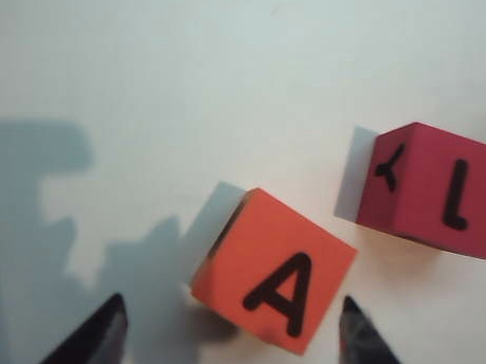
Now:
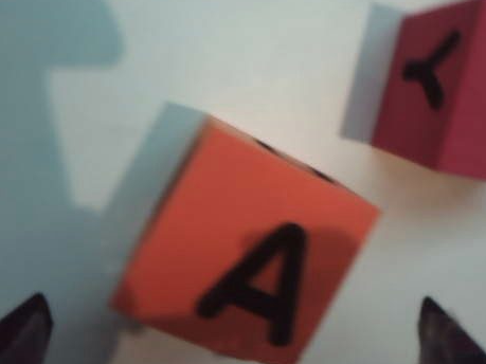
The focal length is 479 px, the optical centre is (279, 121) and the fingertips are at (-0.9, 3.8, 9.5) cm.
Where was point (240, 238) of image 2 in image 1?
[271, 260]
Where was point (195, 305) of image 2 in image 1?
[243, 301]
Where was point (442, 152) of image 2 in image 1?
[395, 218]
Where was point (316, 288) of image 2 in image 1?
[317, 300]
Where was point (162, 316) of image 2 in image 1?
[223, 307]
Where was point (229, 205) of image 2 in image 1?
[266, 238]
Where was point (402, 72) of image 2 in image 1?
[375, 171]
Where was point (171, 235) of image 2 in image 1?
[228, 254]
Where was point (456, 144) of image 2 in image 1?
[404, 213]
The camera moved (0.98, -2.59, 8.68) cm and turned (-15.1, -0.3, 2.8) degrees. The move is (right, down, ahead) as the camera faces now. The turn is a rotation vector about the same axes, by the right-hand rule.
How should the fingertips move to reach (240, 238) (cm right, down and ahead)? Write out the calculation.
Same point in image 1: (271, 260)
Lens distortion: small
With the camera's turn undone = (271, 260) rotated by (15.1, 0.3, -2.8) degrees = (277, 130)
Shift in y = 130 - 238 = -108 px
Pixels from centre = 130 - 121 = 9 px
Depth = (focal length × move down - pixels from centre × move ahead) / shift = (479 × (-2.59) - 9 × 8.68) / (-108) = (-1240.61 - 78.12) / (-108) = -1318.73 / (-108) = 12.2 cm
Right of the camera = (x - centre x) × depth / focal length = (240 - 279) × 12.2 / 479 = -1.0 cm
Down from the camera = (y - centre y) × depth / focal length = (238 - 121) × 12.2 / 479 = 3.0 cm
Offset = (right, down, depth) - fingertips = (-1.0, 3.0, 12.2) - (-0.9, 3.8, 9.5) = (-0.1, -0.8, 2.7) cm
If I closed now, would that point be between the fingertips? no
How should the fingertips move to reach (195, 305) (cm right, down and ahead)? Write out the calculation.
Same point in image 1: (243, 301)
Lens distortion: small
With the camera's turn undone = (243, 301) rotated by (15.1, 0.3, -2.8) degrees = (253, 168)
Shift in y = 168 - 305 = -137 px
Pixels from centre = 168 - 121 = 47 px
Depth = (focal length × move down - pixels from centre × move ahead) / shift = (479 × (-2.59) - 47 × 8.68) / (-137) = (-1240.61 - 407.96) / (-137) = -1648.57 / (-137) = 12.0 cm
Right of the camera = (x - centre x) × depth / focal length = (195 - 279) × 12.0 / 479 = -2.1 cm
Down from the camera = (y - centre y) × depth / focal length = (305 - 121) × 12.0 / 479 = 4.6 cm
Offset = (right, down, depth) - fingertips = (-2.1, 4.6, 12.0) - (-0.9, 3.8, 9.5) = (-1.2, 0.8, 2.5) cm
If I closed now, would that point be between the fingertips? no
